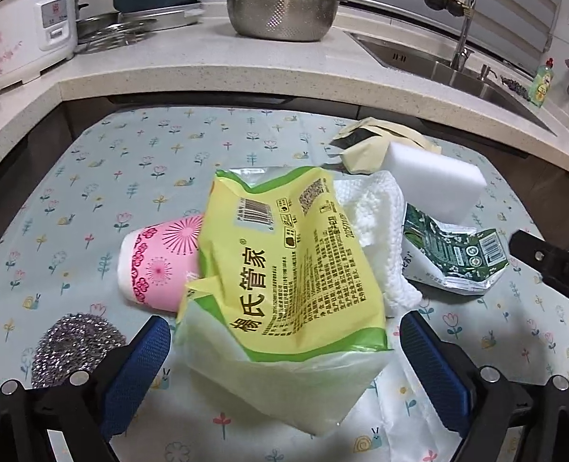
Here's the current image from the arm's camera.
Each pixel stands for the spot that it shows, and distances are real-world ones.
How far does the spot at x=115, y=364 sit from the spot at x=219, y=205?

11.0 cm

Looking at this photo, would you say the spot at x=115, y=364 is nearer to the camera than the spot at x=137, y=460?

Yes

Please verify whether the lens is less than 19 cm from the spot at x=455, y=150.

No

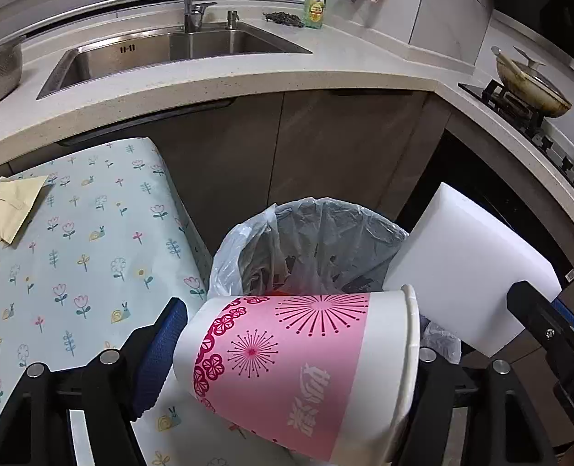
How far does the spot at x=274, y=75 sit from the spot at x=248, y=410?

47.2 cm

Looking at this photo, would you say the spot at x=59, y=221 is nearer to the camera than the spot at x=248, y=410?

No

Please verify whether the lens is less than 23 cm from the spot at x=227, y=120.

No

